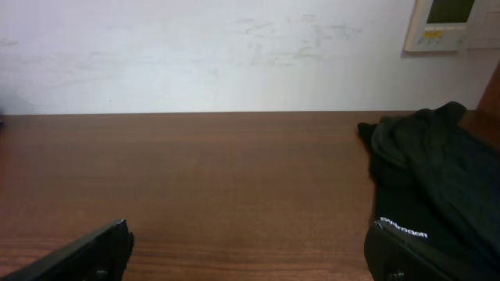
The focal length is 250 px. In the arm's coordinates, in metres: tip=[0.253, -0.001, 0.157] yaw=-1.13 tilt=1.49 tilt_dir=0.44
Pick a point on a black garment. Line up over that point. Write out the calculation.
Black garment: at (434, 167)
Where the gripper would land: below the image
Gap right in the image ~ 0.276 m
Gap up in the image ~ 0.245 m
Image right, in the arm's axes = (cos(yaw), sin(yaw)) = (cos(-1.13), sin(-1.13)) = (0.427, -0.904)
Image up, in the arm's axes = (-sin(yaw), cos(yaw)) = (0.904, 0.427)
Move = gap right * image right + gap up * image up = 0.276 * (0.427, -0.904) + 0.245 * (0.904, 0.427) = (0.339, -0.145) m
Goal = tip + move = (0.253, -0.001) + (0.339, -0.145) = (0.592, -0.146) m
Distance to move = sqrt(0.339**2 + (-0.145)**2) = 0.369 m
Already lined up (within 0.02 m)? 0.369 >= 0.02, so no
